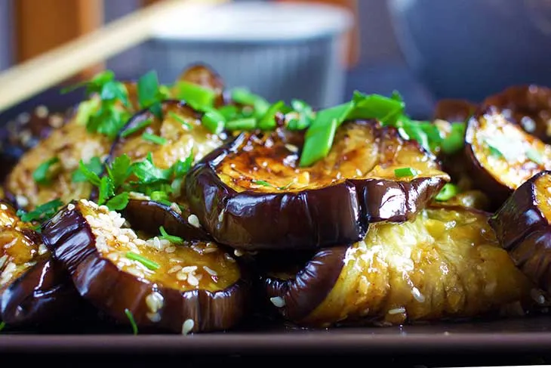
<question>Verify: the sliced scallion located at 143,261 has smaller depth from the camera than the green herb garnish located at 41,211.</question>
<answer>Yes</answer>
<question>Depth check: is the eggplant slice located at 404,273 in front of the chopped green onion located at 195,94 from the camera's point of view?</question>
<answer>Yes</answer>
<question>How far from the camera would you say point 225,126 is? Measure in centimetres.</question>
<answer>30.8 cm</answer>
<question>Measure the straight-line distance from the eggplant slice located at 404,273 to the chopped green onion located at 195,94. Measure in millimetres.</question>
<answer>110 mm</answer>
